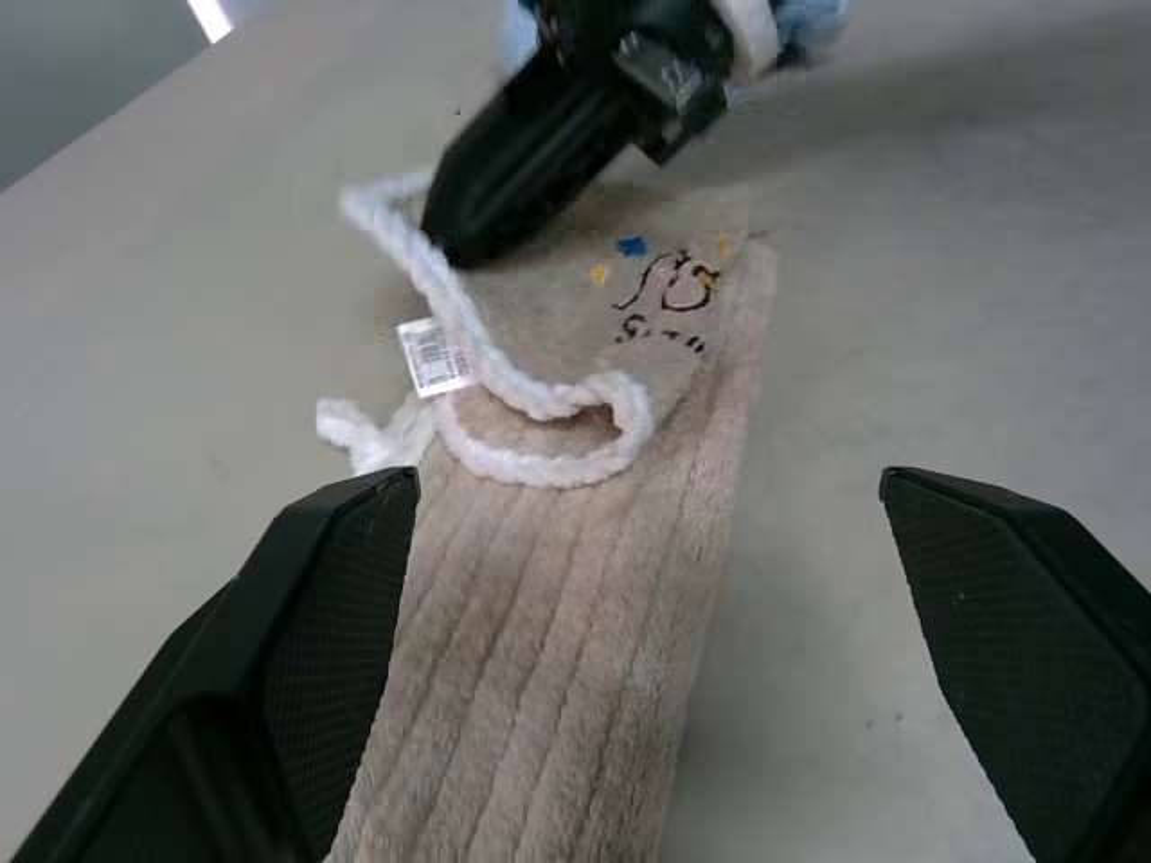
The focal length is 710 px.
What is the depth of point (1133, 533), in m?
0.17
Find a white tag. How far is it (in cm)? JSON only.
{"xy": [434, 353], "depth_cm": 22.5}
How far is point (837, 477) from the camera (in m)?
0.19
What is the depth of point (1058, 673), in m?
0.07
